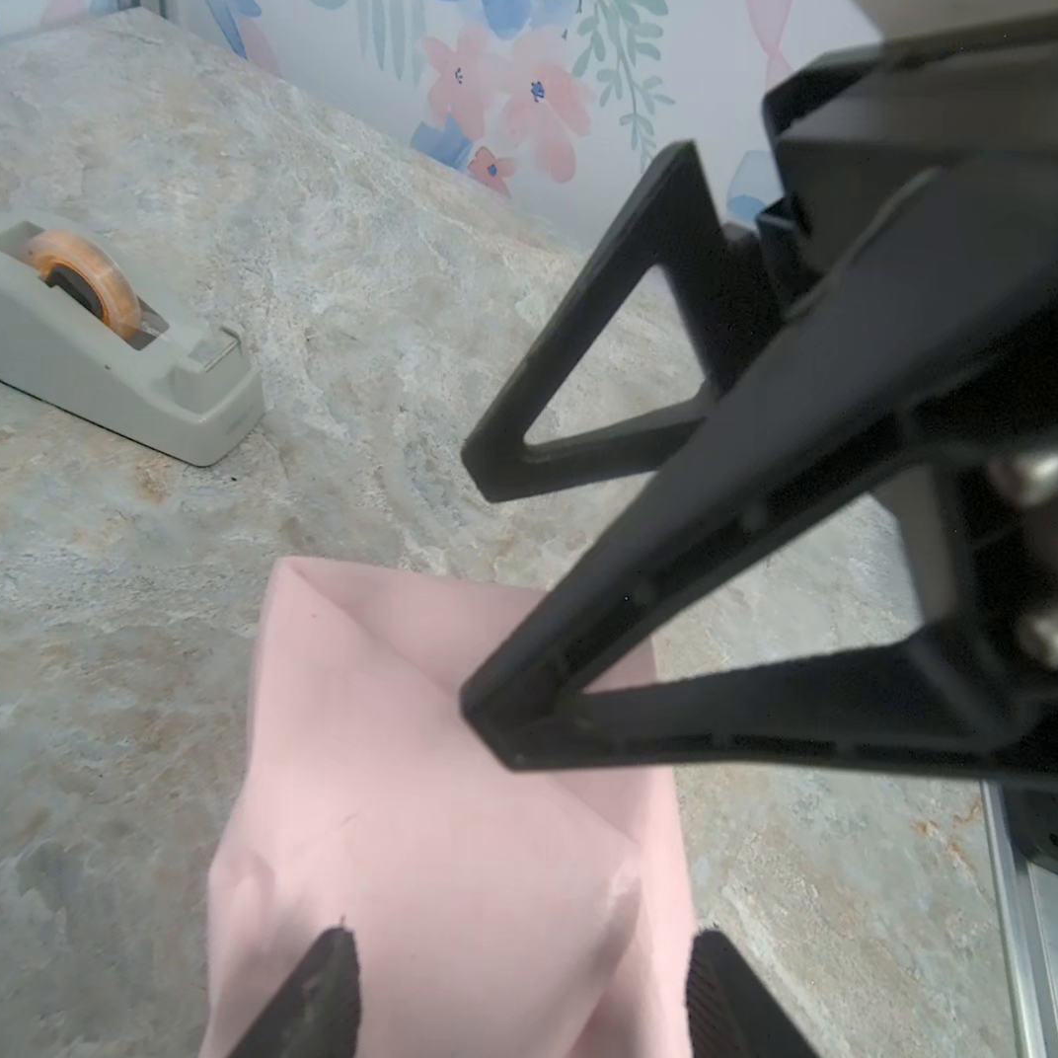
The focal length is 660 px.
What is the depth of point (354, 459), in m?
0.336
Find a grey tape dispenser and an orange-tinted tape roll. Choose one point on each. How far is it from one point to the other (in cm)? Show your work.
Grey tape dispenser: at (90, 356), depth ≈ 27.6 cm
Orange-tinted tape roll: at (97, 272), depth ≈ 27.2 cm
Offset in the image plane ≈ 3.1 cm
Depth offset = 27.6 - 27.2 = 0.4 cm
Distance = √(offset in the image plane² + depth offset²) = √(3.1² + 0.4²) = 3.1 cm
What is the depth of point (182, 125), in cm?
45.4
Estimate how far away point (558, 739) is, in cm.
9.6
